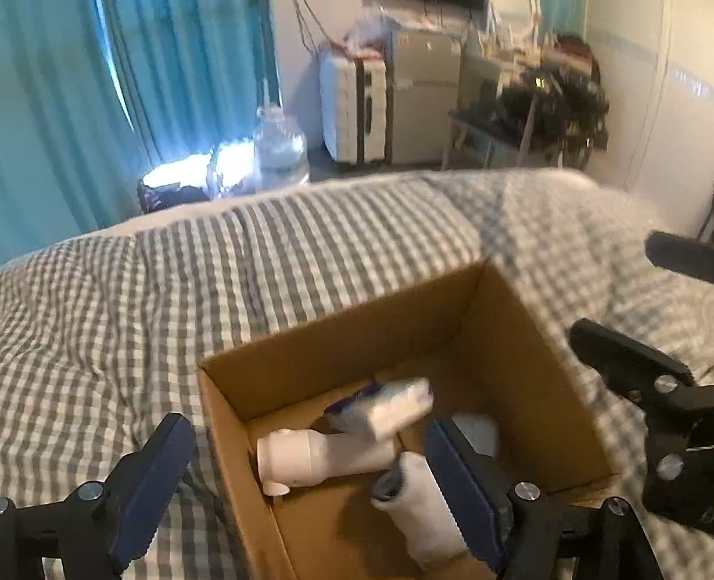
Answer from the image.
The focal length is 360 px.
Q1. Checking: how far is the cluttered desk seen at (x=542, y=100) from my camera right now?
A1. Approx. 1.121 m

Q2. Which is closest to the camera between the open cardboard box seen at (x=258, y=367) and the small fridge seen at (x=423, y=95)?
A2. The open cardboard box

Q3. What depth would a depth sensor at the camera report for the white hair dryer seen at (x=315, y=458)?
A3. Approx. 0.228 m

